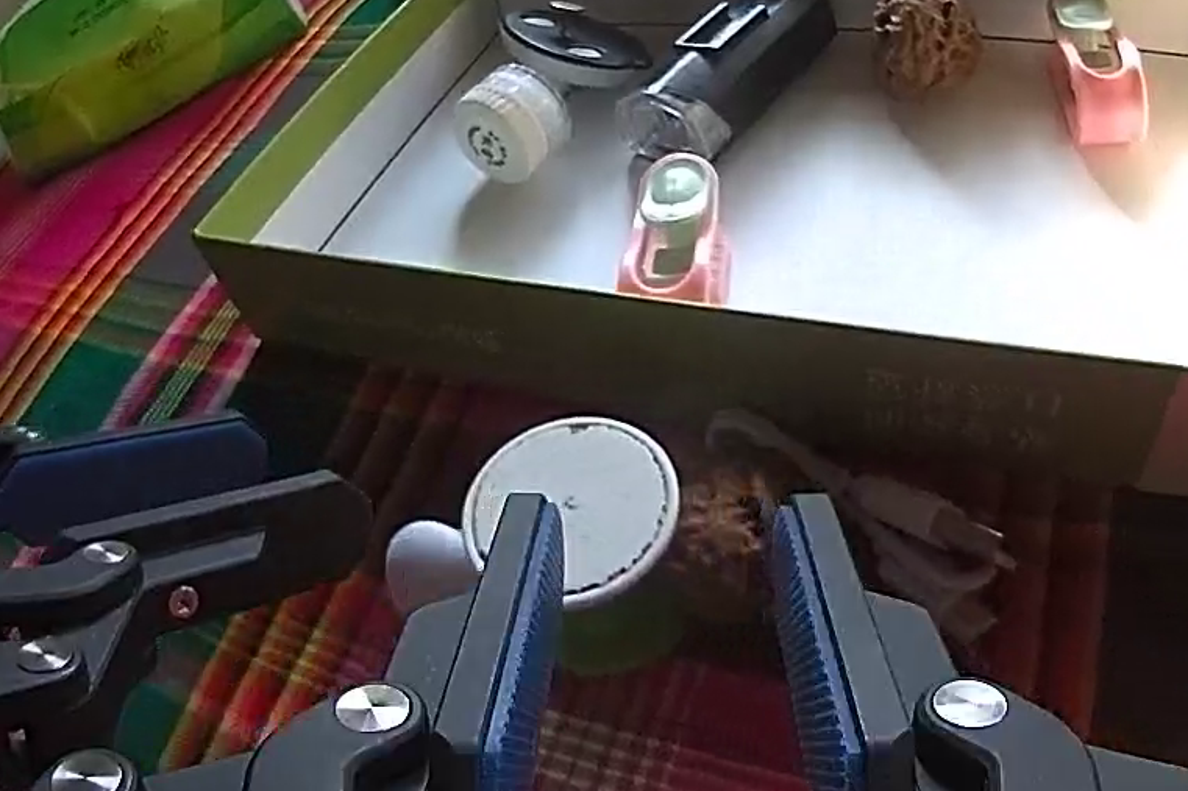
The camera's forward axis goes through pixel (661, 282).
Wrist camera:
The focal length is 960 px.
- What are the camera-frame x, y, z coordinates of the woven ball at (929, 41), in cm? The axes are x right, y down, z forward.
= (6.6, -5.9, 22.5)
